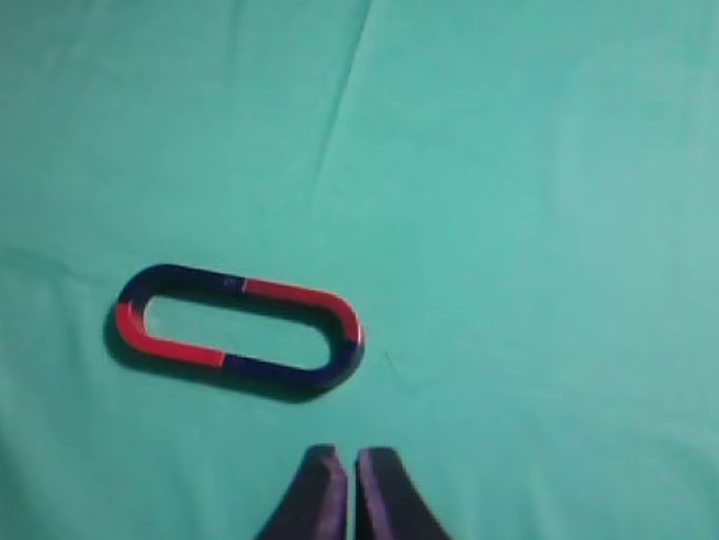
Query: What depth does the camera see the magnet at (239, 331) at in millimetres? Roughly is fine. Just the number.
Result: 506
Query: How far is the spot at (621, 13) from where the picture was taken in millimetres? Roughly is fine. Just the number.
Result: 535
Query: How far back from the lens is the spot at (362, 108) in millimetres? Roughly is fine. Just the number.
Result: 545
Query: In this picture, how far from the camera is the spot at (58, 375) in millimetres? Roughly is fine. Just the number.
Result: 508
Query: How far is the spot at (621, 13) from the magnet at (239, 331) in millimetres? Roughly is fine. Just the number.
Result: 341
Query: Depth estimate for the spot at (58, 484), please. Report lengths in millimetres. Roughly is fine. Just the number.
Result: 481
